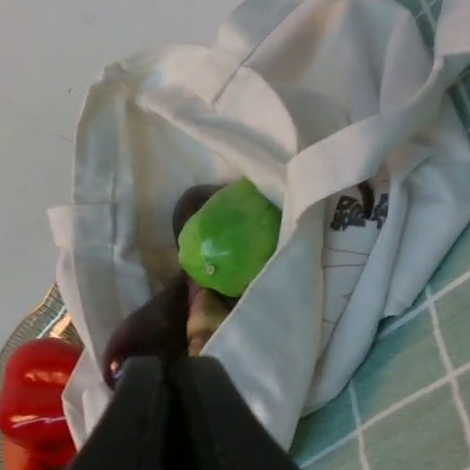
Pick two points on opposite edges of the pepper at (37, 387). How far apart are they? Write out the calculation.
Real span ≈ 6.3 cm
Endpoints: (33, 455), (41, 338)
Apparent span = √((41 − 33)² + (455 − 338)²) = 117 px
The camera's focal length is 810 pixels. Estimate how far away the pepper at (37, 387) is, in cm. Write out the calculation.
Depth = focal length × real span ÷ apparent span = 810 × 6.3 ÷ 117 = 43.6 cm
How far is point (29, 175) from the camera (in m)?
0.618
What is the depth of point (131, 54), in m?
0.552
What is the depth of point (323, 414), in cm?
35.6
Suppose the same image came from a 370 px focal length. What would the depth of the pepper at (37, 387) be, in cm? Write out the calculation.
Depth = focal length × real span ÷ apparent span = 370 × 6.3 ÷ 117 = 19.9 cm
